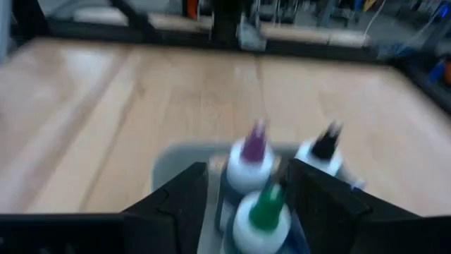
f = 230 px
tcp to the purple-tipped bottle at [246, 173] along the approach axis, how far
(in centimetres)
1.7 centimetres
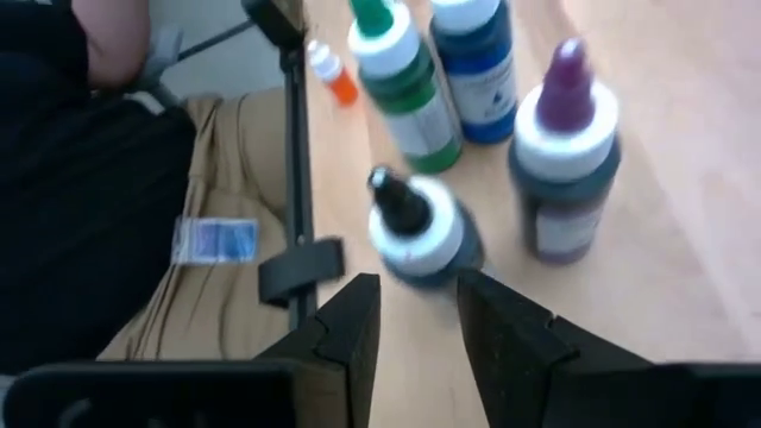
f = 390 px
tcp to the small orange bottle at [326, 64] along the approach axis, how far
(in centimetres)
17.2 centimetres
